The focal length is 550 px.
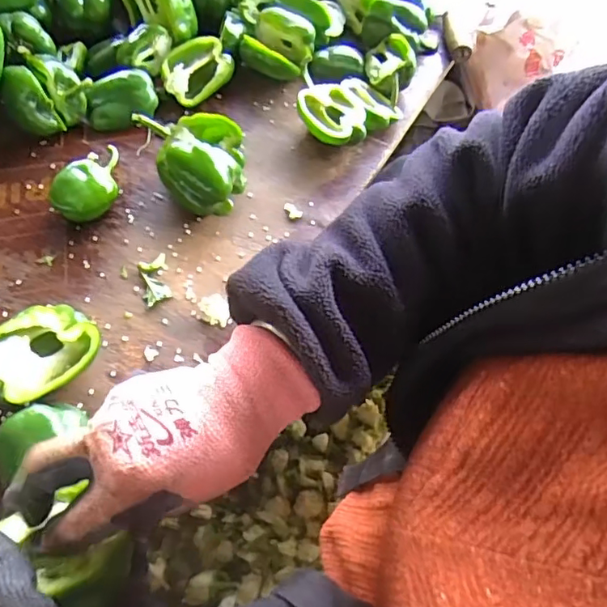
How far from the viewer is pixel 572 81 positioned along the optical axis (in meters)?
0.283

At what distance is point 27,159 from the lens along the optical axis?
0.634 m

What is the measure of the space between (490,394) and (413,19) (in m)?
0.615

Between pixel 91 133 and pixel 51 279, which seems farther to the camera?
pixel 91 133

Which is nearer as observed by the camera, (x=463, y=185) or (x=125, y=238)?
(x=463, y=185)

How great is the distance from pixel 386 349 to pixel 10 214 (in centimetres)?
47.6

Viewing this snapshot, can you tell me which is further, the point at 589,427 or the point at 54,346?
the point at 54,346

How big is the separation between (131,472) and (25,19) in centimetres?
60.9

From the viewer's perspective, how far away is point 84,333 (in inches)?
19.18

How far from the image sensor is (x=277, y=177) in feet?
2.111

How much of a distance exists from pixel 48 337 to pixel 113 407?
0.779 ft

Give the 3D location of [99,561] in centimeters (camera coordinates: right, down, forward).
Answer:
(-10.2, 12.9, 27.6)

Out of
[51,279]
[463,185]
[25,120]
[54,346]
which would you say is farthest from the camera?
[25,120]

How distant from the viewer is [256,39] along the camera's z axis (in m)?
0.689

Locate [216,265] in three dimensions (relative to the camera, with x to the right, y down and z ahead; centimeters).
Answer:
(-9.1, -4.0, 57.6)

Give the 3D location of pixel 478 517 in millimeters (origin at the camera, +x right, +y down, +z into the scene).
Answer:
(78, 96, 247)

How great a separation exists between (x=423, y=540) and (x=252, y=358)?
0.122 metres

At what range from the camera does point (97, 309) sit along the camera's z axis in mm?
544

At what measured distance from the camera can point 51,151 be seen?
2.096 ft

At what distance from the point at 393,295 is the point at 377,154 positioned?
1.328 ft

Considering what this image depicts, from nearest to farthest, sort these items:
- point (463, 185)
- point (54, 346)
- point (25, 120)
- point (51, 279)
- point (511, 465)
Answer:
point (511, 465) < point (463, 185) < point (54, 346) < point (51, 279) < point (25, 120)

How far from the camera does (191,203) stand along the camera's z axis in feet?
1.950

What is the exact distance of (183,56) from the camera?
2.181 ft
